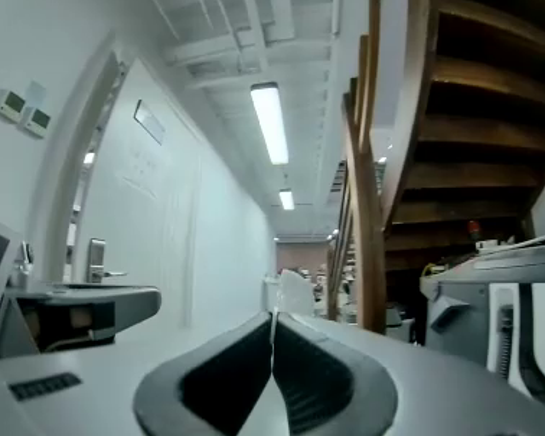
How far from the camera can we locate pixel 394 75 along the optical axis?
1129mm

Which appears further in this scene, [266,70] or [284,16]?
[266,70]

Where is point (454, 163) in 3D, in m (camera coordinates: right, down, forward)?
(1.055, -0.304, 1.016)

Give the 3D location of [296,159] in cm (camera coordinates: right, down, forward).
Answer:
(33.1, -81.6, 295.8)

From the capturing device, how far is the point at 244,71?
1.32 m

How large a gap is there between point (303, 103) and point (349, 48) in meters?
0.85

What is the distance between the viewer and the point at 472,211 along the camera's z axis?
115.6 cm

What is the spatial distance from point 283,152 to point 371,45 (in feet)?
4.48

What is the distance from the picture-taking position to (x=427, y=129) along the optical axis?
2.791 ft

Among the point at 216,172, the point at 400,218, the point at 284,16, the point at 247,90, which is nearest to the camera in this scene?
the point at 284,16

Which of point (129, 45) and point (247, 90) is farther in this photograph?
point (247, 90)

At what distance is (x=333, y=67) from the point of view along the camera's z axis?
1.34 m

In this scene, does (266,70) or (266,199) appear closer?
(266,70)

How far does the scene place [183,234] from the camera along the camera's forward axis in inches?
57.69

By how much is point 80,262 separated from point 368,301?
1411mm

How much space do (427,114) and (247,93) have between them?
151.4cm

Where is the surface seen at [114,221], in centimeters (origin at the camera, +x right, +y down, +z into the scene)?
(-66.8, 2.1, 80.9)

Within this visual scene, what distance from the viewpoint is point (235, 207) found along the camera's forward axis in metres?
2.62

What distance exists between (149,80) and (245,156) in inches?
78.67

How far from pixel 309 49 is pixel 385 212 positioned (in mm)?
1300

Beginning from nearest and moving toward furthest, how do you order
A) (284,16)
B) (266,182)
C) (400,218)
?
(284,16)
(400,218)
(266,182)

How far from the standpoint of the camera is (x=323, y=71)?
1.55 meters

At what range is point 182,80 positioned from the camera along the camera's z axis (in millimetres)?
1384
